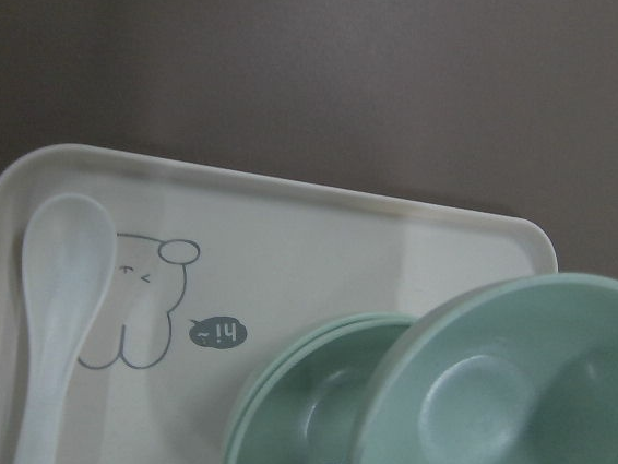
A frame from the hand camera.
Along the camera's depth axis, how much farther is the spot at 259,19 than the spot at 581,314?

approximately 0.066 meters

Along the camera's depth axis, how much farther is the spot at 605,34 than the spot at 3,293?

approximately 0.121 meters

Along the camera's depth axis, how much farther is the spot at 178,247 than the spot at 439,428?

approximately 0.046 meters

